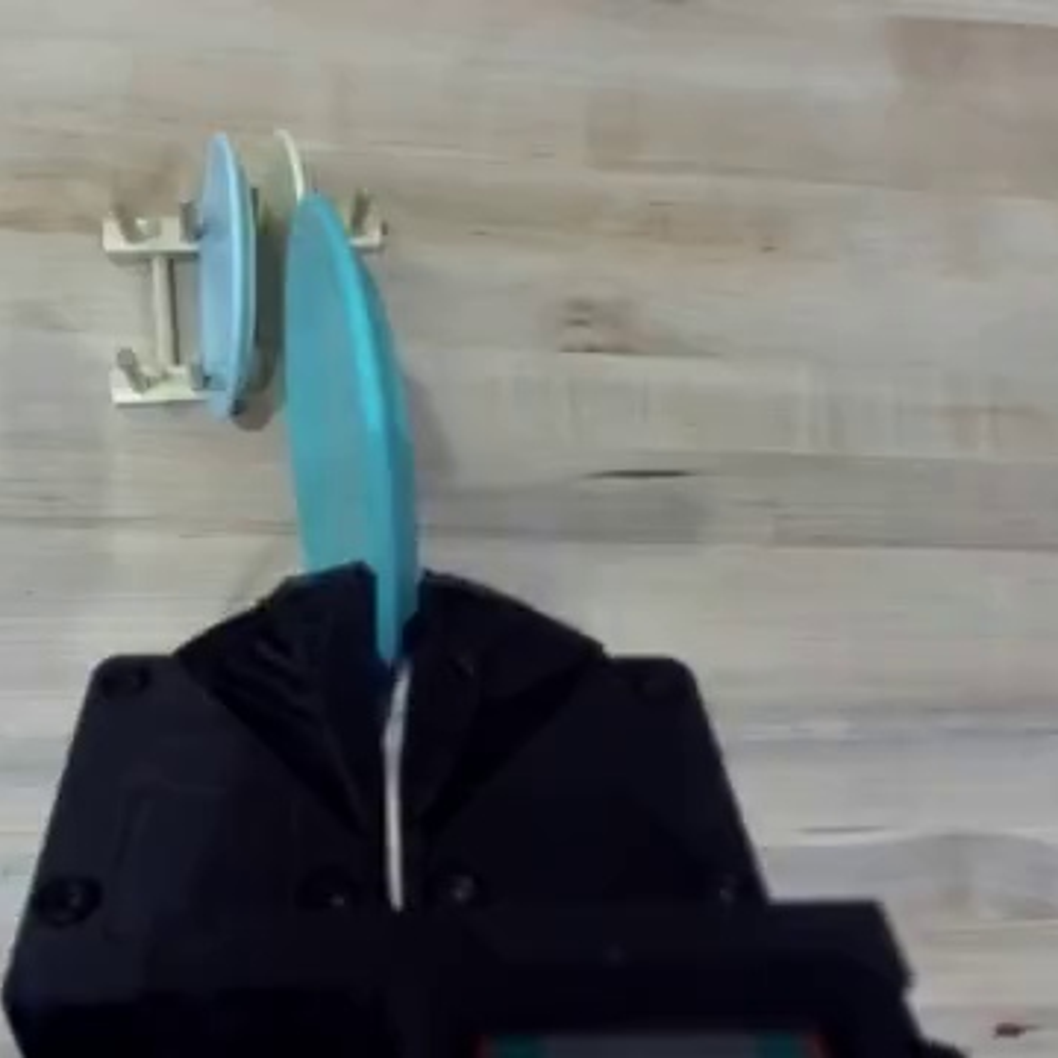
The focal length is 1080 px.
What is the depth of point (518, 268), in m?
0.520
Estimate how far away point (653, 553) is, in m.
0.521
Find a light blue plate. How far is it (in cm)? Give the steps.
Position in the image: (227, 218)
Edges: (226, 139), (226, 415)
Size in the image = 415 − 139 = 276 px
True size ≈ 10.4 cm
Distance = focal length × true size / size in the image = 1080 × 10.4 / 276 = 40.7 cm
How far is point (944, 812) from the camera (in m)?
0.531
